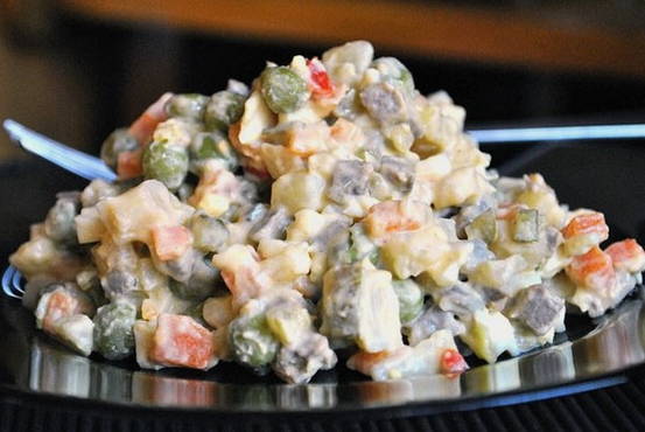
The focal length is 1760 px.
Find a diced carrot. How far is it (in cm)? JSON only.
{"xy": [182, 342], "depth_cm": 25.8}
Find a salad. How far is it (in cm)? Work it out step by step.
Position in the image: (313, 232)
Edge pixels: (33, 232), (639, 246)
Span in the image = √((639 − 33)² + (246 − 232)²) = 606 px
Actual span ≈ 9.4 cm
Depth = focal length × actual span ÷ span in the image = 1760 × 9.4 ÷ 606 = 27.3 cm
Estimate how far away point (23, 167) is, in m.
0.358
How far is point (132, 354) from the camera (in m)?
0.267
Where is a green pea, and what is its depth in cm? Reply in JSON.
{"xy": [114, 329], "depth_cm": 26.3}
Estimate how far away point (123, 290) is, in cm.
27.0
